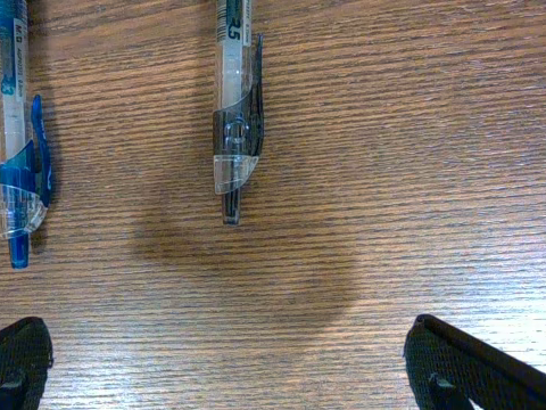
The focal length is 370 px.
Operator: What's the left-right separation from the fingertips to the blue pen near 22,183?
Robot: 66 mm left
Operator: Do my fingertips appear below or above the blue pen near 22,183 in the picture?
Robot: below
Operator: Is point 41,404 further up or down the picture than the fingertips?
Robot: down
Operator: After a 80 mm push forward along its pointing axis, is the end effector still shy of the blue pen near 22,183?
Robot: no
